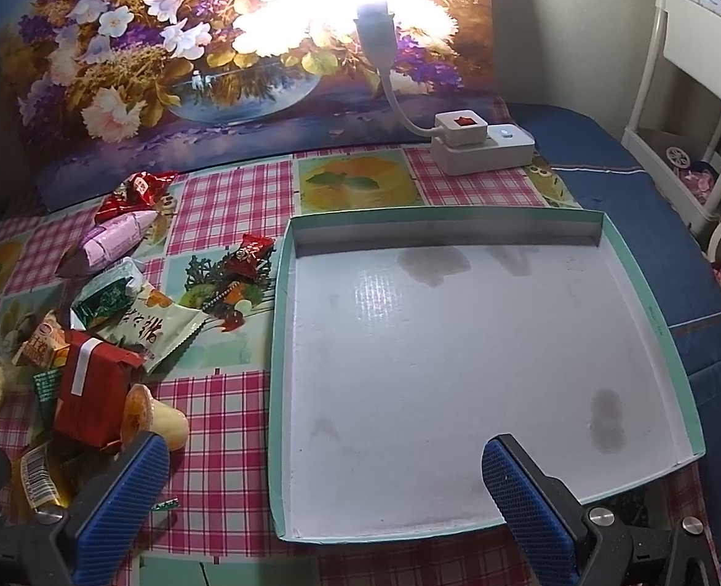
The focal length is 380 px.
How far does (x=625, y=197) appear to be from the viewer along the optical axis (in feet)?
1.169

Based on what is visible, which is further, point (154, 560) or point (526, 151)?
point (526, 151)

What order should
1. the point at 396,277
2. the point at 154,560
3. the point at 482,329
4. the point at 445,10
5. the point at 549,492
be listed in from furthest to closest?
the point at 445,10, the point at 396,277, the point at 482,329, the point at 154,560, the point at 549,492

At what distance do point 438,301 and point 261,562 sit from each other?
0.673 ft

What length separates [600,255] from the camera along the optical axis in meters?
0.296

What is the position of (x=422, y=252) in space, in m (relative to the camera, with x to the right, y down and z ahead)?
(0.050, -0.033, 0.297)

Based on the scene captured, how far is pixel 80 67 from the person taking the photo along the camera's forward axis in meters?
0.286

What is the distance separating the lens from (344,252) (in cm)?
29.9

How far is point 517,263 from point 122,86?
0.441 m

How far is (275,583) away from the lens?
0.509 ft

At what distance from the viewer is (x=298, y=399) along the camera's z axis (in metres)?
0.223

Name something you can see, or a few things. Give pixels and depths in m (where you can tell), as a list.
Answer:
- glaring lamp (377, 25): 0.254 m
- checked cloth (223, 432): 0.212 m
- tray (679, 357)

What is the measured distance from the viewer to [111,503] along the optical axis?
0.200 ft

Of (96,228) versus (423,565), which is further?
(96,228)

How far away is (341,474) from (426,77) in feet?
1.269

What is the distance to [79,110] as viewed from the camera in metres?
0.317

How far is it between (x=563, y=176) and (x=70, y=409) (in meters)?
0.497

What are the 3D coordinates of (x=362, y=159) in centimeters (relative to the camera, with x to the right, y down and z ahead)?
(0.4, -14.4, 38.9)
